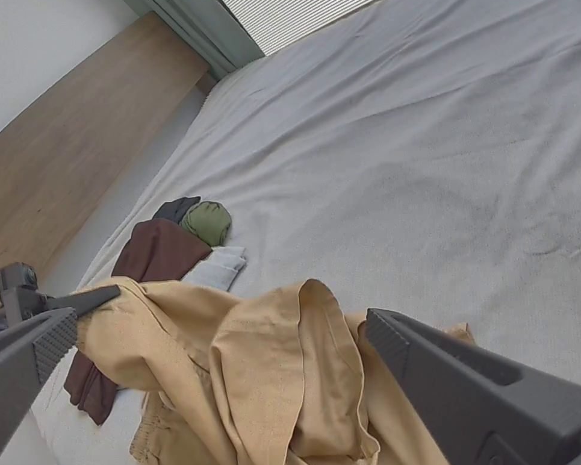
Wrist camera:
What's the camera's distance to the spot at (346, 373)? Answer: 27.9 cm
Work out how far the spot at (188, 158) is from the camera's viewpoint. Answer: 93.4 cm
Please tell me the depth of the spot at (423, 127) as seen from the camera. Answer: 45.7 cm
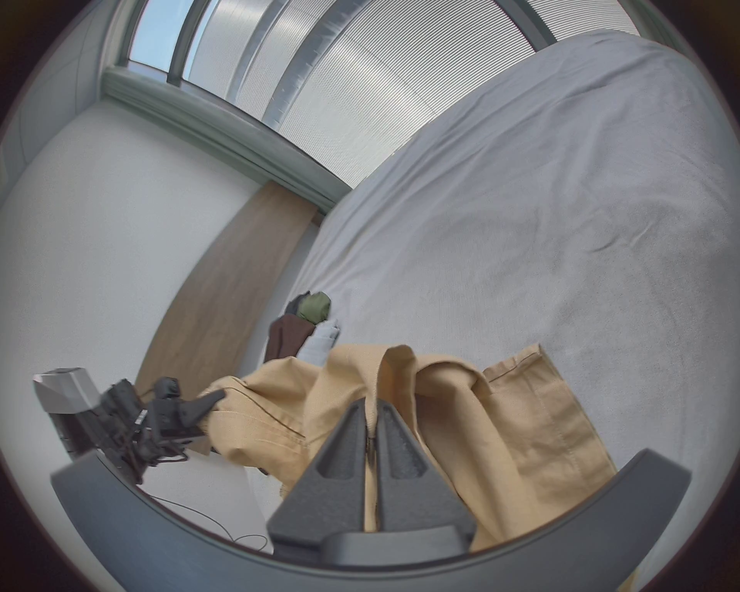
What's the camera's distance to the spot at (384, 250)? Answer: 39.9 cm
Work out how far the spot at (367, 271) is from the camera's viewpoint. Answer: 41.2 cm
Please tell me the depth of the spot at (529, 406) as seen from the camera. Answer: 10.8 cm
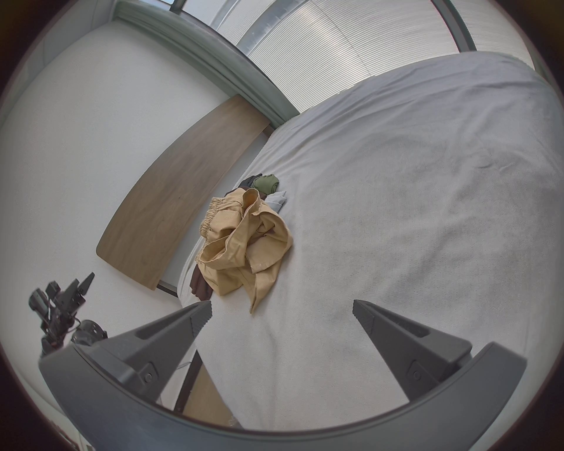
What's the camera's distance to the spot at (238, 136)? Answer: 100.3 cm
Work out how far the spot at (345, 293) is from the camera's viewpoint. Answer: 16.9 cm
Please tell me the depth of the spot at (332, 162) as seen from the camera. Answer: 34.1 cm
